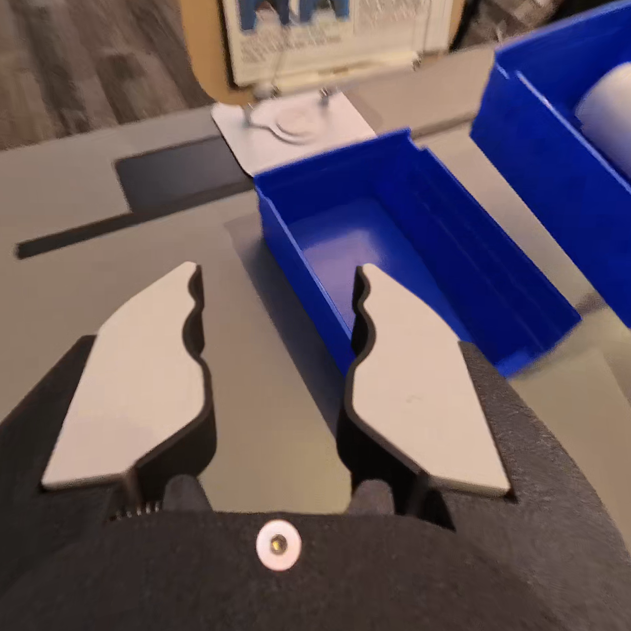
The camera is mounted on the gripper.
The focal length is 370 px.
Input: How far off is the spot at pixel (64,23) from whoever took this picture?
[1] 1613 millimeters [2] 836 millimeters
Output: [1]
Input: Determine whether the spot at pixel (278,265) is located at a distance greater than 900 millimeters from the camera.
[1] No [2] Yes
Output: [1]
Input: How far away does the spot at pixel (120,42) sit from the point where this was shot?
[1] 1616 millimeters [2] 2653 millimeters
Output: [1]
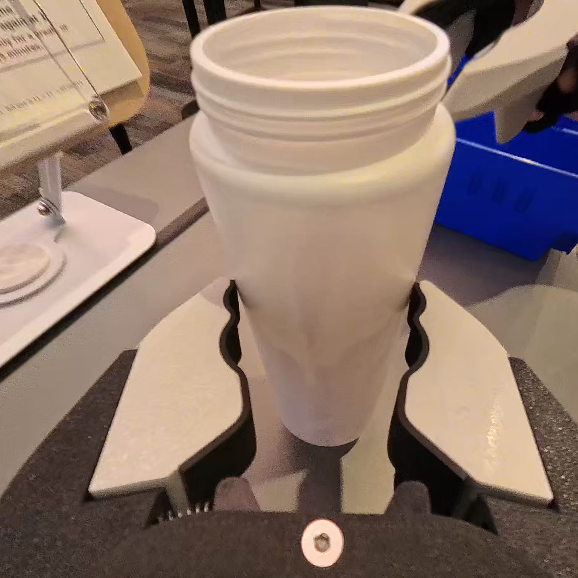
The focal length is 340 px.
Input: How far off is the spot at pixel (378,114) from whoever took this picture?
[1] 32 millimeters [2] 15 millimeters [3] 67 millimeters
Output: [3]
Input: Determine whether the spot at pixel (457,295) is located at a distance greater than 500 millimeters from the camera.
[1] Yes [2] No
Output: [2]
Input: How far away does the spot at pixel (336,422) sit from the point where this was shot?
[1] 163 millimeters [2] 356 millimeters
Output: [1]
